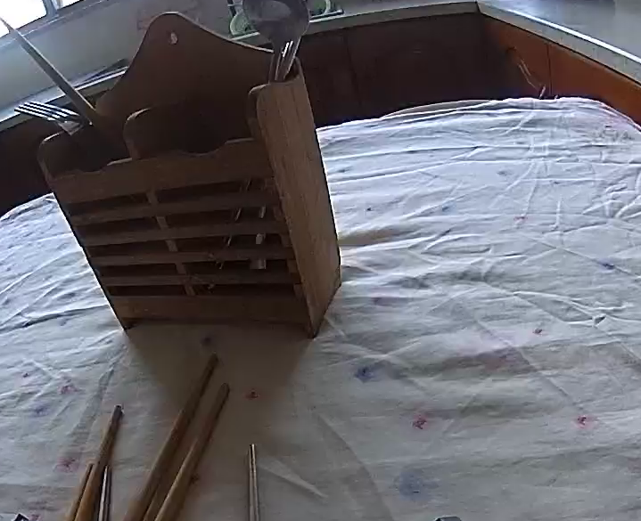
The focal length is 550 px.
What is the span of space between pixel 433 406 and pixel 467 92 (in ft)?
4.284

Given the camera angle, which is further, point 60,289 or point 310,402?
point 60,289

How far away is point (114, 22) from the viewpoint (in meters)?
1.840

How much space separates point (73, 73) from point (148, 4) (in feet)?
1.381

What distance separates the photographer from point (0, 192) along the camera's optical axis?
145.9 centimetres

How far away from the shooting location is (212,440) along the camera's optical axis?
0.251 m

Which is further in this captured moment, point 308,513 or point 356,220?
point 356,220

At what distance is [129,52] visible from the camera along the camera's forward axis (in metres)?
1.889

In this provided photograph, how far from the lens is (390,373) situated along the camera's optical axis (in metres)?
0.269

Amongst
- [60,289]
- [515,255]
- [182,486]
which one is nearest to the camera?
[182,486]

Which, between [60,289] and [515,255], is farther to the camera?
[60,289]

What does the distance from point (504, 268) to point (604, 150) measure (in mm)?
236

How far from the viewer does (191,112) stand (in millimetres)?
305

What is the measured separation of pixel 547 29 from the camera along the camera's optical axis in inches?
33.32

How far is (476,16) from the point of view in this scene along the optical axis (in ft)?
4.217

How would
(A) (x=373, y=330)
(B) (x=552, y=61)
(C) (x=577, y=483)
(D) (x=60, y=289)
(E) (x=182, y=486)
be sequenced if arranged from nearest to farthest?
(C) (x=577, y=483) → (E) (x=182, y=486) → (A) (x=373, y=330) → (D) (x=60, y=289) → (B) (x=552, y=61)

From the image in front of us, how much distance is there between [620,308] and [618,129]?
12.24 inches

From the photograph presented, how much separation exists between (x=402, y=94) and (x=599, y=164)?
1.037 metres

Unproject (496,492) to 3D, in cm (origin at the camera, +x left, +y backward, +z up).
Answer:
(-7.3, -19.7, -8.8)

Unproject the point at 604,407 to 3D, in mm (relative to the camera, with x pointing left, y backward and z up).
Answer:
(-134, -223, -60)

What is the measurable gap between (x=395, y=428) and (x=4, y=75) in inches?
92.03

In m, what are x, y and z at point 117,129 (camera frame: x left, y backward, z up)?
(0.128, -0.337, 0.090)

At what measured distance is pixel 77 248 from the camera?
497 millimetres
